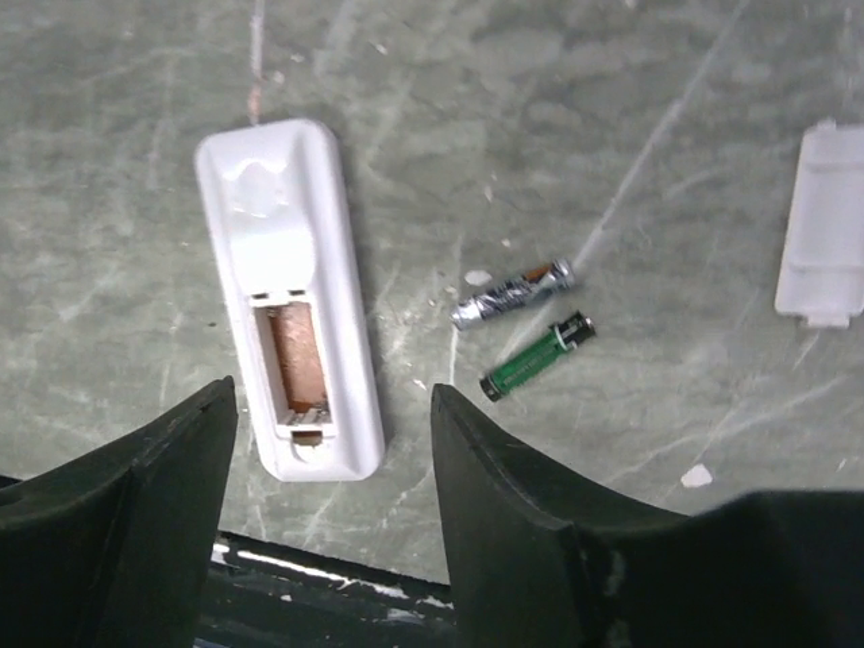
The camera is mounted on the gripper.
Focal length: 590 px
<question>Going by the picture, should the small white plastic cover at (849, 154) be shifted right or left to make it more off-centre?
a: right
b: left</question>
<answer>a</answer>
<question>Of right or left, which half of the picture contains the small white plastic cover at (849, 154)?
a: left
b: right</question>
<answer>b</answer>
